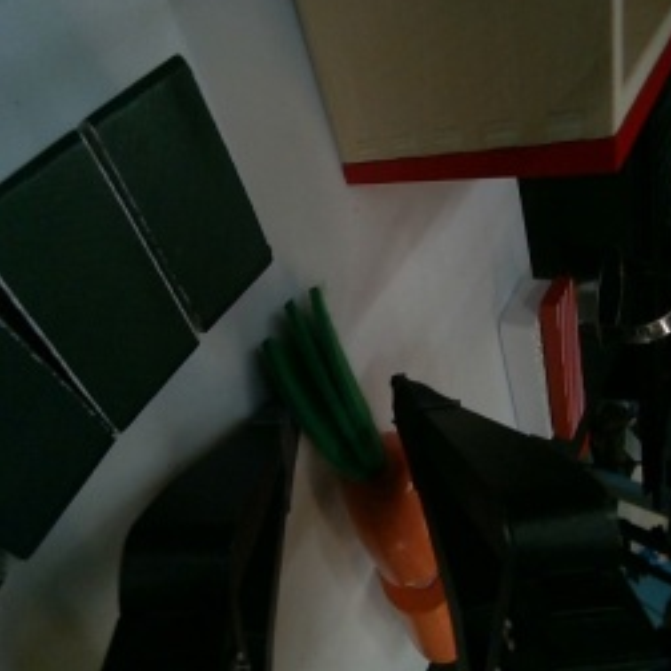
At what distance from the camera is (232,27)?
12.3cm

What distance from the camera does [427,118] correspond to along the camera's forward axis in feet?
0.38

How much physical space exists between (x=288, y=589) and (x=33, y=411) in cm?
11.6

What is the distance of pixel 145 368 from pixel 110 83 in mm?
61

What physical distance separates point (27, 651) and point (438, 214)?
0.604ft

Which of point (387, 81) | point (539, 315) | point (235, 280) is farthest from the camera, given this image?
point (539, 315)

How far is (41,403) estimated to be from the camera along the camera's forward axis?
0.232ft

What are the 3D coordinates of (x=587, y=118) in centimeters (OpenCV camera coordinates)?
(5.5, -3.5, 8.9)

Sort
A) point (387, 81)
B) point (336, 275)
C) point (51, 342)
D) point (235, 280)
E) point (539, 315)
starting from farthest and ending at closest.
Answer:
point (539, 315) > point (336, 275) > point (387, 81) > point (235, 280) > point (51, 342)

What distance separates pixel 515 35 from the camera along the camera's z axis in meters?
0.09

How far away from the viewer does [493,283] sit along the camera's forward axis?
22.9cm

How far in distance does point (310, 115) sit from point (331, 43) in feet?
0.07

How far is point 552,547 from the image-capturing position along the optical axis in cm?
7.1

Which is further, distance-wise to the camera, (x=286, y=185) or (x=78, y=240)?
(x=286, y=185)

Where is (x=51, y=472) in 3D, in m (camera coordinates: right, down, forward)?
(-0.050, 0.018, 0.073)

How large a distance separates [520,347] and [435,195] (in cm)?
9.2

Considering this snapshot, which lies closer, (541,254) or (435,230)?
(435,230)

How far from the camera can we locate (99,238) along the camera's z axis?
74mm

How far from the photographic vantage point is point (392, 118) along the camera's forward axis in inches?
4.93

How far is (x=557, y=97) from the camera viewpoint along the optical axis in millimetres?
91

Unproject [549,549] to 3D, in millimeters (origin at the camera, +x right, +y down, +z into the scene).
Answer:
(37, 28, 71)

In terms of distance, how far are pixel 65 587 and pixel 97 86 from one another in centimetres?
9.9

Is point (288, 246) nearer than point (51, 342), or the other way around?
point (51, 342)
